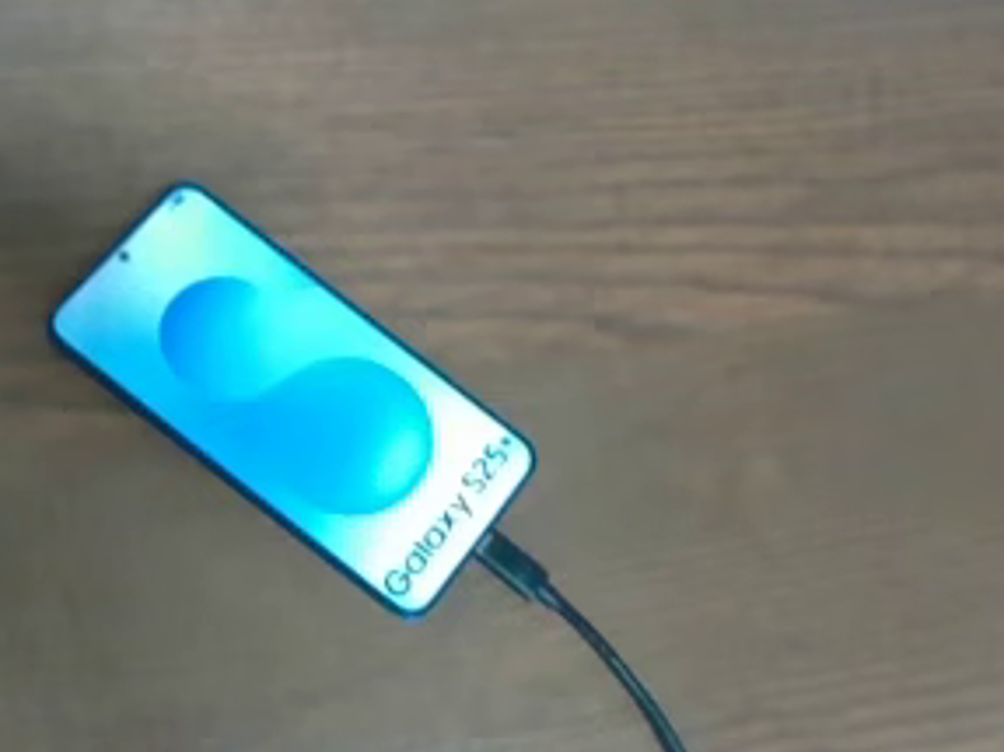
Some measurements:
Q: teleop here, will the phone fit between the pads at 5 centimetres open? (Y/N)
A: N
